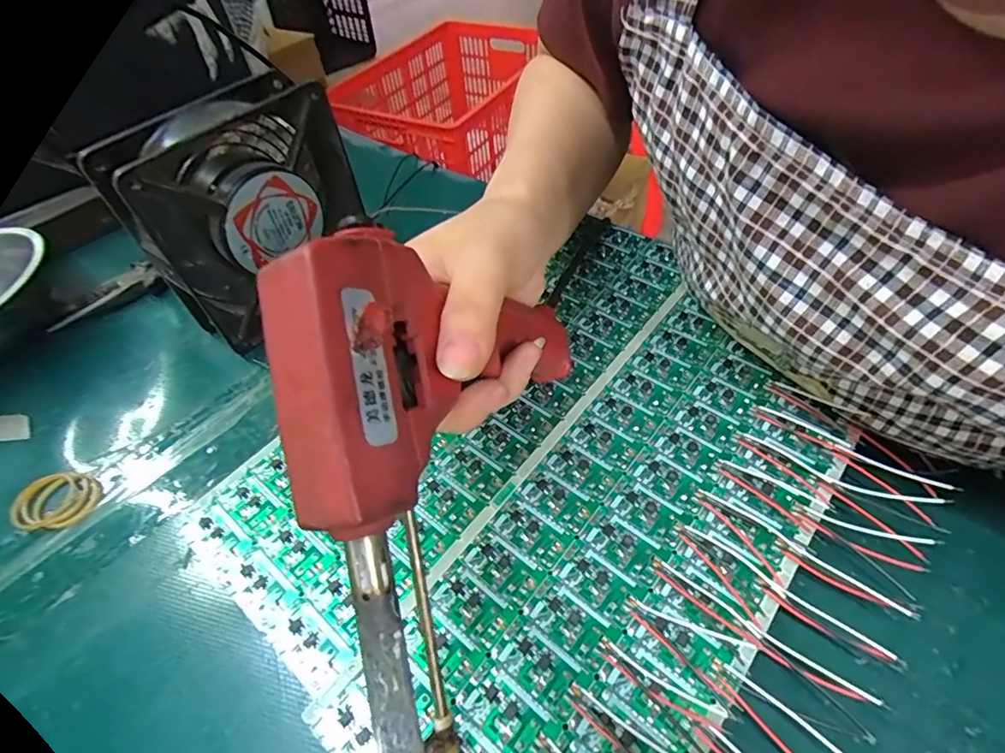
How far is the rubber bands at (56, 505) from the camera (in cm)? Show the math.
Opposite edges: (9, 509), (103, 495)
Real size ~ 4.7 cm
Apparent size = sqrt((103 - 9)**2 + (509 - 495)**2) = 95 px
Focal length ~ 510 px
Depth = focal length * real size / apparent size = 510 * 4.7 / 95 = 25.2 cm
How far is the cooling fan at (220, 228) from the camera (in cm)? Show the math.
Opposite edges: (96, 142), (255, 347)
Real size ~ 15.3 cm
Apparent size = sqrt((255 - 96)**2 + (347 - 142)**2) = 259 px
Depth = focal length * real size / apparent size = 510 * 15.3 / 259 = 30.1 cm
